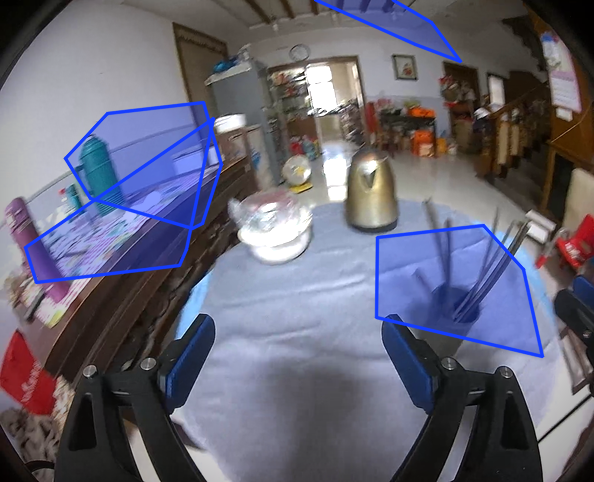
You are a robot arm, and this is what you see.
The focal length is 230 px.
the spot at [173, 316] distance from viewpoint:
46.8 centimeters
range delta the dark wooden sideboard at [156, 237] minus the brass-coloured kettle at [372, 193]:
-10.5 centimeters
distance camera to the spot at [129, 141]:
119.3 centimeters
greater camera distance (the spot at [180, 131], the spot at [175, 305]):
the spot at [180, 131]
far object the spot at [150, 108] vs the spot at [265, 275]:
the spot at [150, 108]
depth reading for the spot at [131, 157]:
124.3 centimeters
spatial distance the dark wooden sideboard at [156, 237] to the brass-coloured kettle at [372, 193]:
51.7 centimeters
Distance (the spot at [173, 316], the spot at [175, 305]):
2.7 centimeters
